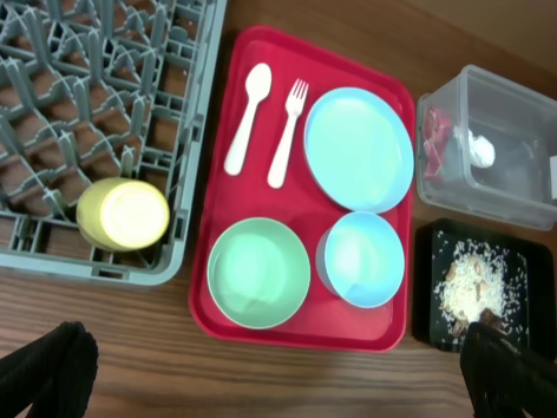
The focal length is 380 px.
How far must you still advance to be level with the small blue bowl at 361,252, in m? 0.368 metres
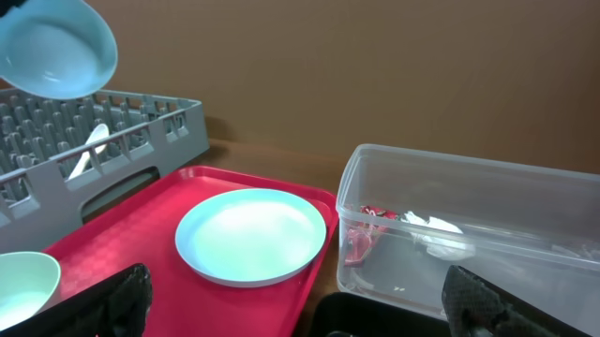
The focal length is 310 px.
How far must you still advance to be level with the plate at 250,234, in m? 0.251 metres
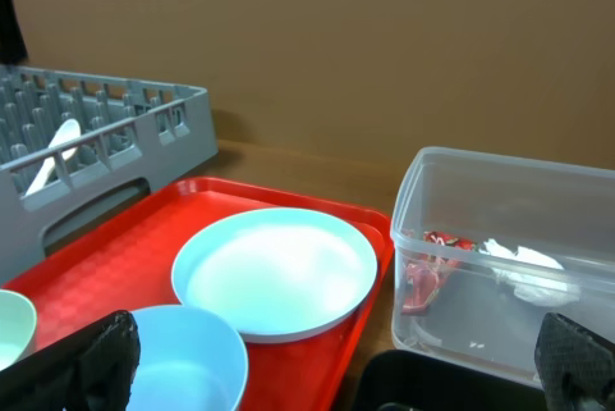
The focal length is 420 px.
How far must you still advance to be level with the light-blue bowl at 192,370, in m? 0.132 metres
